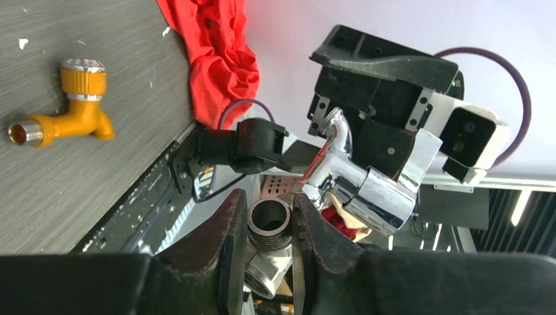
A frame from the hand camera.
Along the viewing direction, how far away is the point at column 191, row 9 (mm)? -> Approximately 524 mm.
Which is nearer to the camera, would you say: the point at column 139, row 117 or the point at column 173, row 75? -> The point at column 139, row 117.
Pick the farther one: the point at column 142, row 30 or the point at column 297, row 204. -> The point at column 142, row 30.
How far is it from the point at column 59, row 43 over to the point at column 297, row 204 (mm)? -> Approximately 305 mm.
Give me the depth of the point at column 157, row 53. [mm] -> Approximately 464 mm.
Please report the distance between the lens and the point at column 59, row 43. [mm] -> Approximately 307 mm.
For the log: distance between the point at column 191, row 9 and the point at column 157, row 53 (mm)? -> Approximately 111 mm.
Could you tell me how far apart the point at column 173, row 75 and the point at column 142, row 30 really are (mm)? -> Approximately 92 mm.
